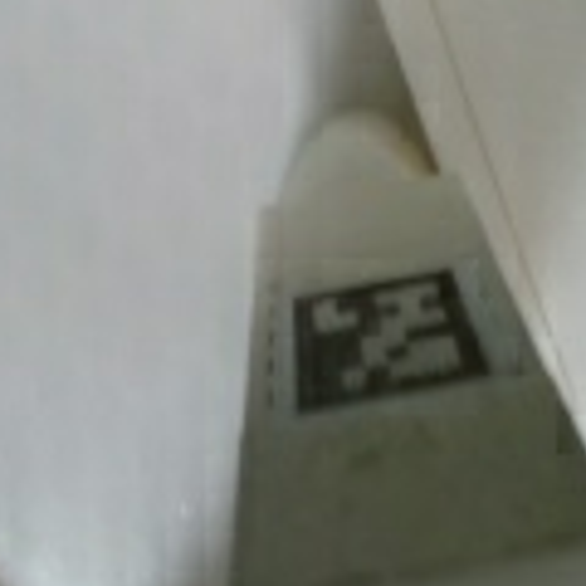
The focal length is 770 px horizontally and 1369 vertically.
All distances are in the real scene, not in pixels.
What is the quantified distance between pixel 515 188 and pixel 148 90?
67 mm

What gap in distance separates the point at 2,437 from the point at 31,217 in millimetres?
27

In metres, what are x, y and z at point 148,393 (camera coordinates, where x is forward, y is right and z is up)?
(0.156, -0.028, -0.011)

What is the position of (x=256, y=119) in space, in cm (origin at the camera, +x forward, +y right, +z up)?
(14.5, -0.7, 1.8)

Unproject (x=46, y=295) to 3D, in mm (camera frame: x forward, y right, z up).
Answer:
(153, -47, 0)

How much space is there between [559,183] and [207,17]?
0.064 m

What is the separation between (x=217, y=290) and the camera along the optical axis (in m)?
0.152

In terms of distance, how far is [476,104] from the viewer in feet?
0.383

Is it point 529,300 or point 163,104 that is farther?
point 163,104

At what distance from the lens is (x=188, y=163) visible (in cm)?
14.7

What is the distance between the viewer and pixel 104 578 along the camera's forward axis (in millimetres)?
164

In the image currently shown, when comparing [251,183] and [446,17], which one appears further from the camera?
[251,183]

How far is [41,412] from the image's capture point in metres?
0.158

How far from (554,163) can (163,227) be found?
7.3 centimetres

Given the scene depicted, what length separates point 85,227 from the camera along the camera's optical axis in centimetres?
15.1

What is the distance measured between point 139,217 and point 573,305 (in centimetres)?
8.0

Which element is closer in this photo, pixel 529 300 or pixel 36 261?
pixel 529 300

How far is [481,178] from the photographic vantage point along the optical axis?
119mm

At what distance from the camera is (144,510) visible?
0.161 metres

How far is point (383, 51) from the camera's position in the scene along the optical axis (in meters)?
0.142
